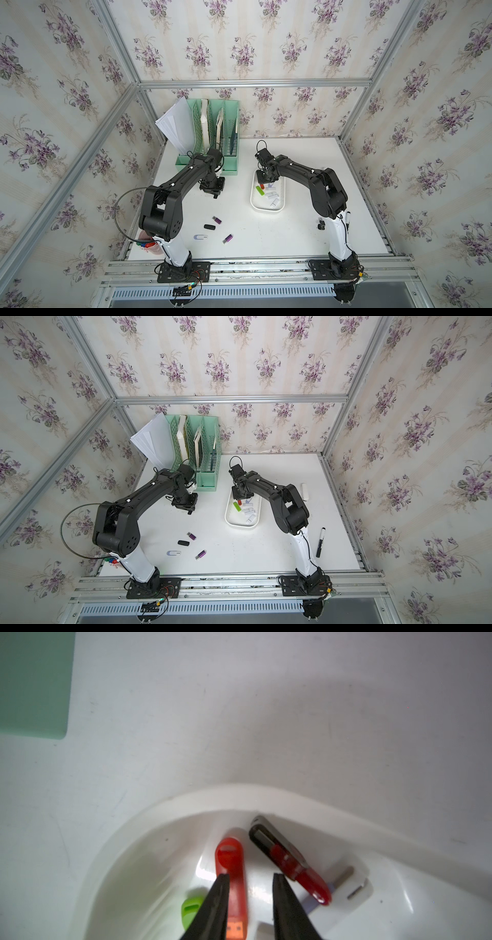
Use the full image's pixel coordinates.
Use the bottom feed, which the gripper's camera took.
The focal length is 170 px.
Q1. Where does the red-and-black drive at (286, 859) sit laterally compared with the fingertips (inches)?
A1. 0.9 in right

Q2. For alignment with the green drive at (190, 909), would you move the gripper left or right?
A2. left

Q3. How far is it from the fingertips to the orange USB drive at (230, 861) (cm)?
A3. roughly 1.5 cm

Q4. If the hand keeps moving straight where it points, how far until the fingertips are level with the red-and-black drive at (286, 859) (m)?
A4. roughly 0.007 m

